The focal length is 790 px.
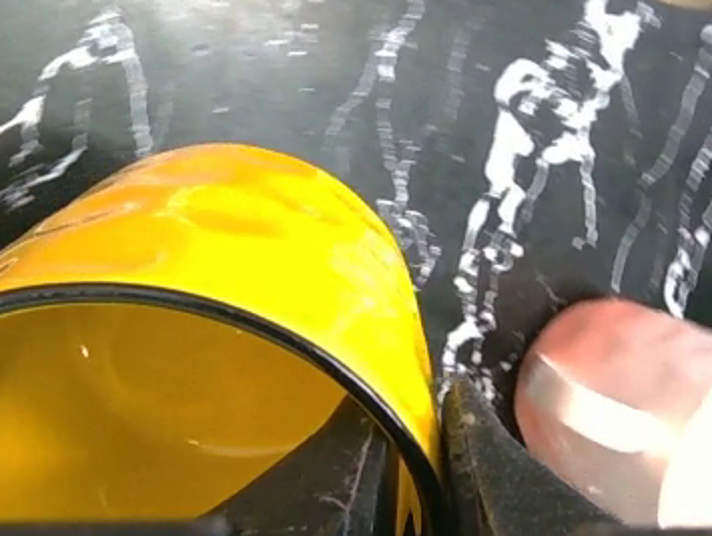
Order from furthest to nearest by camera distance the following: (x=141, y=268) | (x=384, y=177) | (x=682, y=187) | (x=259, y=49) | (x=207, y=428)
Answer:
(x=682, y=187) > (x=384, y=177) > (x=259, y=49) > (x=207, y=428) > (x=141, y=268)

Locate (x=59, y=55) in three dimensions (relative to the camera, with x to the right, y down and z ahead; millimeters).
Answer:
(-77, -56, 214)

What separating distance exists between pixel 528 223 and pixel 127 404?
19.7 cm

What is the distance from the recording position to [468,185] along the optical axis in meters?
0.294

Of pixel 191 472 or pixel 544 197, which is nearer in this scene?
pixel 191 472

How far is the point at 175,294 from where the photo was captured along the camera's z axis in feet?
0.319

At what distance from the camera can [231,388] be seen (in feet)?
0.539

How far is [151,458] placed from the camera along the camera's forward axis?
162 mm

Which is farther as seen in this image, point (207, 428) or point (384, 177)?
point (384, 177)

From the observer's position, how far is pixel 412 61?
0.267 m

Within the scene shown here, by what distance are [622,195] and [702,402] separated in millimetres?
110

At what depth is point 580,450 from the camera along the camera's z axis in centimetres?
29.4

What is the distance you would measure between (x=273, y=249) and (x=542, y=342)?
0.232m

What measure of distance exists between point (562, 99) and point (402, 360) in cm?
21.8

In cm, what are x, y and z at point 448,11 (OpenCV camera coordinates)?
(3.2, -8.8, 26.8)

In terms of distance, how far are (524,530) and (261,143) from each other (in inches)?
7.58

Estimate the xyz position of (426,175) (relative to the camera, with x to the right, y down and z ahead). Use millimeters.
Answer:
(26, -33, 284)

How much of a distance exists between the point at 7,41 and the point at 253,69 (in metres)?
0.067

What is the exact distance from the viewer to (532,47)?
29.1cm

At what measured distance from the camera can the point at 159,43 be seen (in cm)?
22.6

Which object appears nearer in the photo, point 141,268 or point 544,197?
point 141,268

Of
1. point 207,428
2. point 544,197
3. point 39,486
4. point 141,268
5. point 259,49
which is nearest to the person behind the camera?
point 141,268

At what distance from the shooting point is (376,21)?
0.840ft
